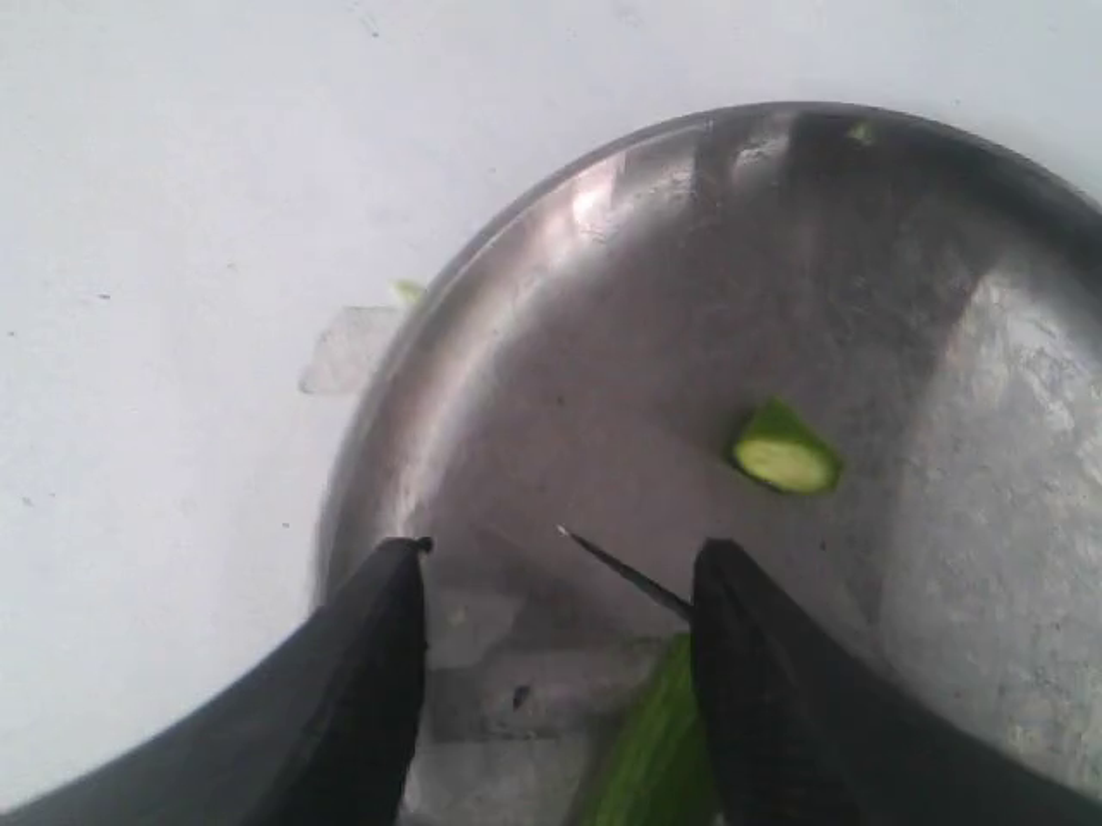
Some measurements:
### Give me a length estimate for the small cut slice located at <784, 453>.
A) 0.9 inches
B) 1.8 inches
A

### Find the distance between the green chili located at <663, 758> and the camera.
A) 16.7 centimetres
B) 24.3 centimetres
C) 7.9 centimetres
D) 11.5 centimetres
A

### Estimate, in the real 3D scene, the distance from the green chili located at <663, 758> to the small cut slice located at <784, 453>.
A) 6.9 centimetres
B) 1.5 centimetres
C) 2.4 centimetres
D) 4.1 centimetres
A

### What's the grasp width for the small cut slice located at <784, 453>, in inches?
0.6 inches

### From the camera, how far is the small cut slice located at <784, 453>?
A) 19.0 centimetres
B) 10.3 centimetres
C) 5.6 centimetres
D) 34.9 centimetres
A

